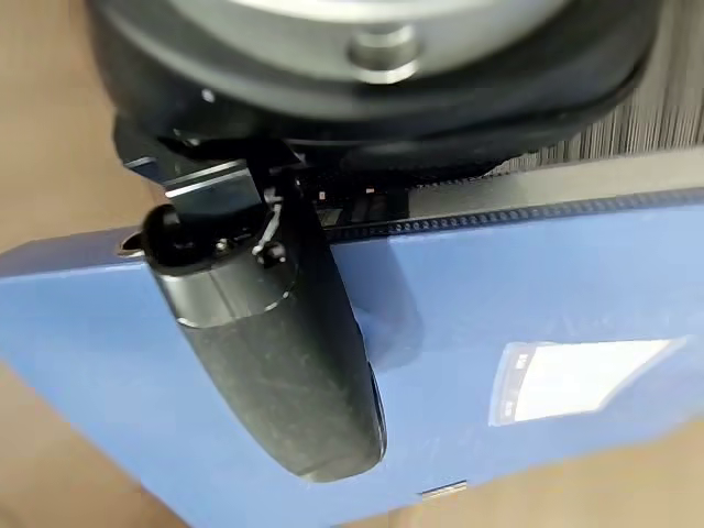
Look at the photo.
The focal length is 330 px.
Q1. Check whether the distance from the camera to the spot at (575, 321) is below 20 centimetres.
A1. yes

